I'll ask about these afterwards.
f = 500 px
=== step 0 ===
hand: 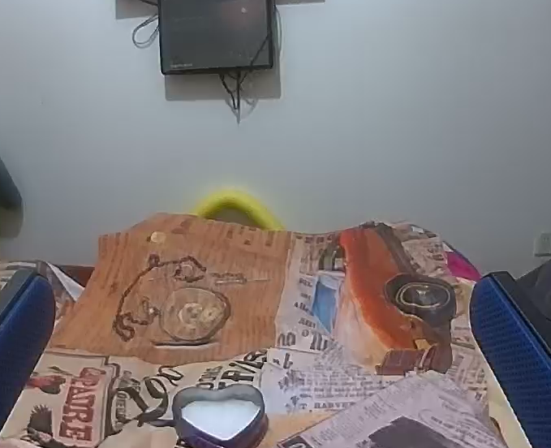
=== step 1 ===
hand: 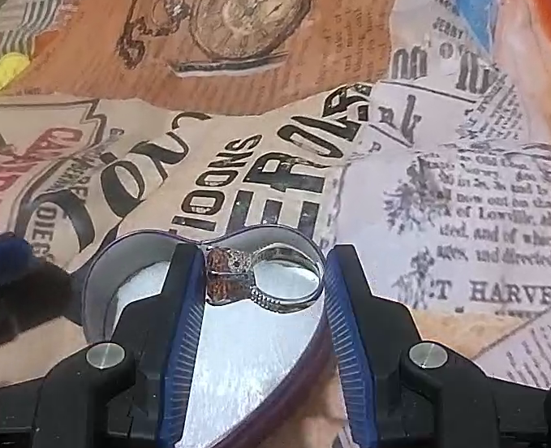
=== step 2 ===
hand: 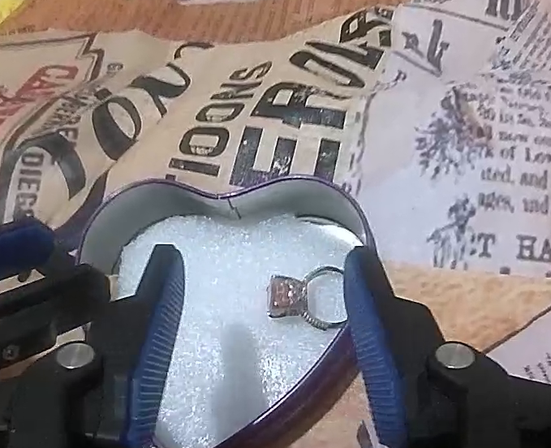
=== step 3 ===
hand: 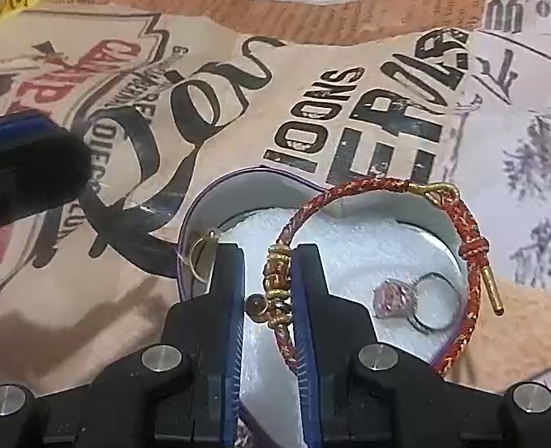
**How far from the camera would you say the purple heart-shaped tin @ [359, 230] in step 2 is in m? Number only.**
0.16

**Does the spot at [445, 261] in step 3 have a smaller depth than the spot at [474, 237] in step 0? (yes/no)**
Yes

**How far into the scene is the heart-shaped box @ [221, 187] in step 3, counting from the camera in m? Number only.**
0.18

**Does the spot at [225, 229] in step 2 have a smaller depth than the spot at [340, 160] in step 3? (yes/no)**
Yes

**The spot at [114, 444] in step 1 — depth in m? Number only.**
0.07

